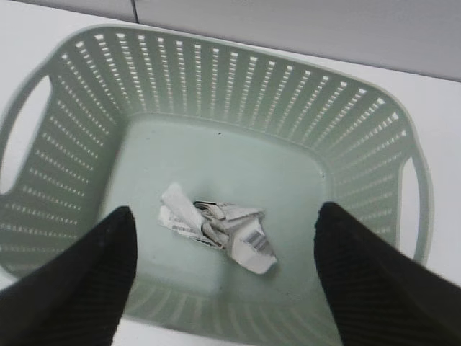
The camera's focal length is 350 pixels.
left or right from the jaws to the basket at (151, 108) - left
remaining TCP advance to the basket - 148 millimetres
